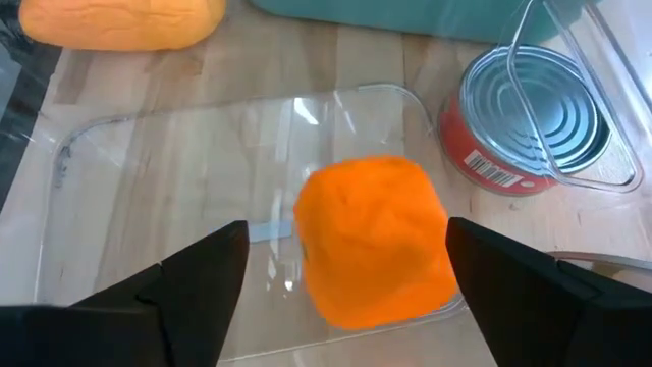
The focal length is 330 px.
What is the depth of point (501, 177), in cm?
18.7
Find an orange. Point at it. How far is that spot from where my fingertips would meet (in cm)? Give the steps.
Where the fingertips would meet: at (356, 239), depth ~ 10.9 cm
Orange: at (376, 240), depth ~ 12.9 cm
Ahead = object depth - fingertip depth = 12.9 - 10.9 = 2.0 cm
Right of the fingertips ~ 1.0 cm
Down from the fingertips ~ 0.4 cm
Straight-line distance = sqrt(ahead**2 + right**2 + down**2) = sqrt(2.0**2 + 1.0**2 + 0.4**2) = 2.3 cm
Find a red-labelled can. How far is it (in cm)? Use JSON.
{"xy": [489, 112], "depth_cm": 19.1}
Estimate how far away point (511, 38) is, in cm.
21.8
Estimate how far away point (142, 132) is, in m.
0.204
